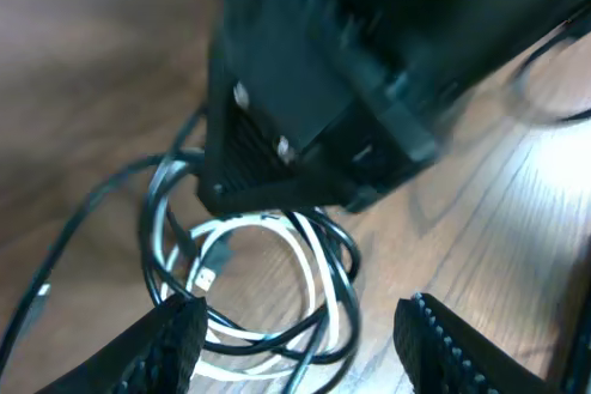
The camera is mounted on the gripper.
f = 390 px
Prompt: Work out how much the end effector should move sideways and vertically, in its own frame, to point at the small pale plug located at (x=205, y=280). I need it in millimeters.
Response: 68 millimetres to the left, 110 millimetres down

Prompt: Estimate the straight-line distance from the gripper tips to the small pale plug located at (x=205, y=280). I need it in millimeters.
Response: 191 millimetres

